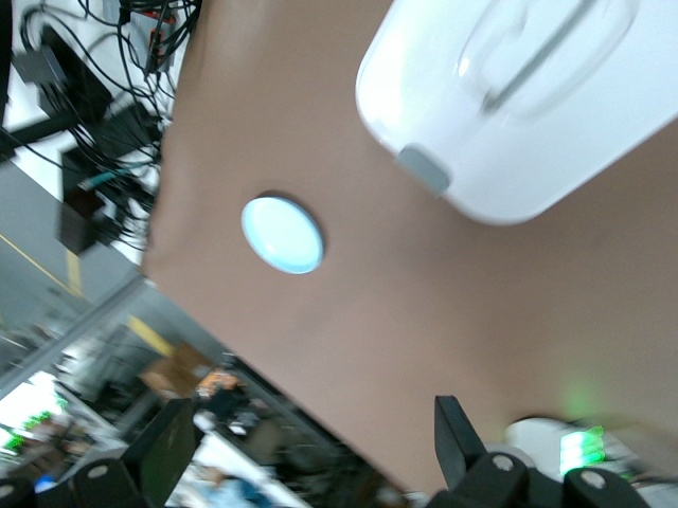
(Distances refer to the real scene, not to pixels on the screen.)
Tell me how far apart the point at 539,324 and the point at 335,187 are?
1.381ft

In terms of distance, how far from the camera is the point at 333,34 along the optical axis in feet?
1.85

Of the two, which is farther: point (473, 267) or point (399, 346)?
point (399, 346)

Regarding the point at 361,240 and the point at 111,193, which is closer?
the point at 361,240

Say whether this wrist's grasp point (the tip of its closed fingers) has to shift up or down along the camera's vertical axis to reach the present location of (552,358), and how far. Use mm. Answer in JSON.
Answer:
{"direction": "down", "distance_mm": 123}

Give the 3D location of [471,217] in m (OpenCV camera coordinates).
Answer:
(0.201, -0.059, 0.631)

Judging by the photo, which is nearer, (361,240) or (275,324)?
(361,240)

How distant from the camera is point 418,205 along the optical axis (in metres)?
0.67

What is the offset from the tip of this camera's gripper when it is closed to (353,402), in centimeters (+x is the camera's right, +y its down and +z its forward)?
(4.4, 35.0, 97.7)

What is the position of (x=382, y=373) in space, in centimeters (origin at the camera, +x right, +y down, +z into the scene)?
(10.0, 28.4, 99.0)

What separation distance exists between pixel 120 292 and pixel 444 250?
1.01 metres

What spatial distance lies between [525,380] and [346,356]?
41.3 cm

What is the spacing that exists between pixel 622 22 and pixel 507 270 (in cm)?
41.4

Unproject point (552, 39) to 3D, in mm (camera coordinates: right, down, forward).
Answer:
(168, -173, 324)

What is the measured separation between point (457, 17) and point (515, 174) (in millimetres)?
154

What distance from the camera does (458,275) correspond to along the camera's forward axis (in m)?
0.71

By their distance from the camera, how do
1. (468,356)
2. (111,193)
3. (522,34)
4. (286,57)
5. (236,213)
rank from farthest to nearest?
(111,193) > (236,213) > (468,356) > (286,57) > (522,34)

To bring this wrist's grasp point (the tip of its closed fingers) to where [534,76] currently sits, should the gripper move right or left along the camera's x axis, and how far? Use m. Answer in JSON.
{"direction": "right", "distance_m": 0.174}

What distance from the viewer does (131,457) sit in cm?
11.5

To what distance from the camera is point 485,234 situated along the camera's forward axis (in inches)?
25.13

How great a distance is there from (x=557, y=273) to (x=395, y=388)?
52.4 cm

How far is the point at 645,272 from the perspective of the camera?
55.8cm

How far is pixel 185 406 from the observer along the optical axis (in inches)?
5.62

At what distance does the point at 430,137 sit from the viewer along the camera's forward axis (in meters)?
0.42

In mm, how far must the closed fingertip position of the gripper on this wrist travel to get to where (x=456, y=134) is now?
327

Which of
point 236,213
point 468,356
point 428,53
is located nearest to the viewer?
point 428,53

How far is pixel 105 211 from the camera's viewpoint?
107.4 cm
